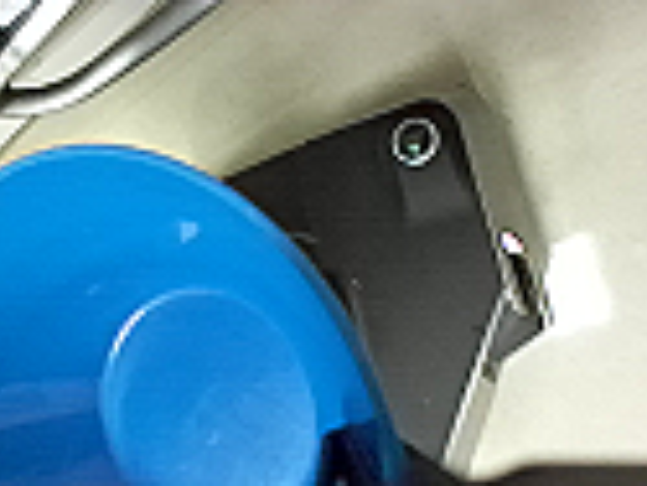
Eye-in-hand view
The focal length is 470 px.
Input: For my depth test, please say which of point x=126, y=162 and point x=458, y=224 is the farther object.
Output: I think point x=458, y=224.
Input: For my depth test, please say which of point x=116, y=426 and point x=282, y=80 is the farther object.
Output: I think point x=282, y=80.
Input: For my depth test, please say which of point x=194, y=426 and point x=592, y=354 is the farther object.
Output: I think point x=592, y=354.
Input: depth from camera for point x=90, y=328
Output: Estimated at 18.2 cm.
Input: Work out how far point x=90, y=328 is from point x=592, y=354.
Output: Straight line: 79.8 cm.
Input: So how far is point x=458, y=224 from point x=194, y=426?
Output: It comes to 43.6 cm.
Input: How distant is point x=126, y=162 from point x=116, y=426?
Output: Just about 11.3 cm.
